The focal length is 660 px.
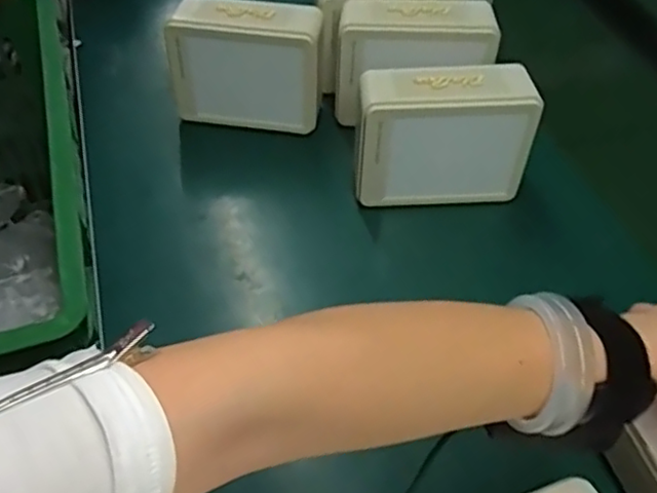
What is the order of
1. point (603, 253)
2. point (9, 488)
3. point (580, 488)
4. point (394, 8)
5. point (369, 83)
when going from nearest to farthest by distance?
point (9, 488) → point (580, 488) → point (369, 83) → point (394, 8) → point (603, 253)

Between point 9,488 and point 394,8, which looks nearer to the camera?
point 9,488

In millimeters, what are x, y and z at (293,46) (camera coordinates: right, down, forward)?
(-33, -173, 595)

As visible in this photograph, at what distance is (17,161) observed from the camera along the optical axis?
0.830 metres

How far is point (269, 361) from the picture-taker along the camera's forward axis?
0.832 ft

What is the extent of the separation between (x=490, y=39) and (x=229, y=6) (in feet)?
0.744

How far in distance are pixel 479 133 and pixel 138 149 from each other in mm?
321

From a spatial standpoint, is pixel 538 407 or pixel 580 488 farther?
pixel 580 488

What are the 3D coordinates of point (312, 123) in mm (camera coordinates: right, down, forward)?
(-17, -115, 644)

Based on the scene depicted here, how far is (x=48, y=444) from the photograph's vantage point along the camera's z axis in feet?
0.665

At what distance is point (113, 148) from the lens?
25.63 inches

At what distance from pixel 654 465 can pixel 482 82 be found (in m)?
0.304

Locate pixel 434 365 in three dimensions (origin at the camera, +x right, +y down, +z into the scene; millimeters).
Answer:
(43, 49, 268)

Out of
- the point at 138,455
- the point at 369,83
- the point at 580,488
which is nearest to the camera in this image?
the point at 138,455

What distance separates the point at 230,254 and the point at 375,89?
0.596 feet

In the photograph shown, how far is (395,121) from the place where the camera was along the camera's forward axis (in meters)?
0.526

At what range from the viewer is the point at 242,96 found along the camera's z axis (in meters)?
0.632

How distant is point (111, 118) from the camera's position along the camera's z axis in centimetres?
67.8

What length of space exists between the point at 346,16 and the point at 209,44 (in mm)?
122

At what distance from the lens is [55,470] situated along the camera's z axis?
0.200 metres

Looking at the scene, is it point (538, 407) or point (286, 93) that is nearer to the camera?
point (538, 407)

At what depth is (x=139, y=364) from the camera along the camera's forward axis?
243mm

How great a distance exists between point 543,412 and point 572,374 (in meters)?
0.022
